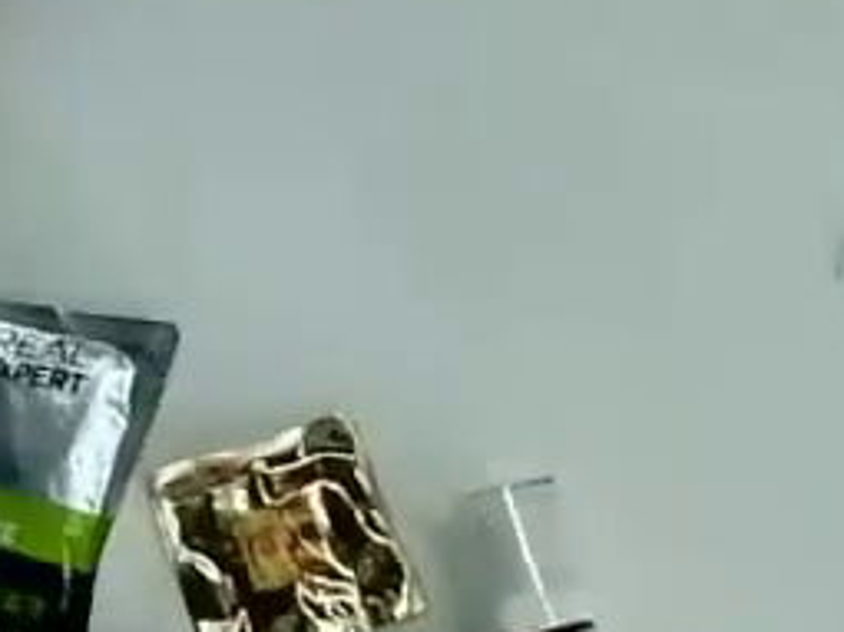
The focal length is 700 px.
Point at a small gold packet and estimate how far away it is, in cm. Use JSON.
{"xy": [279, 531], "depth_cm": 19.2}
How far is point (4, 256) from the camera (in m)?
0.23
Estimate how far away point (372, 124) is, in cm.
26.9
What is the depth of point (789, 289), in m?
0.25
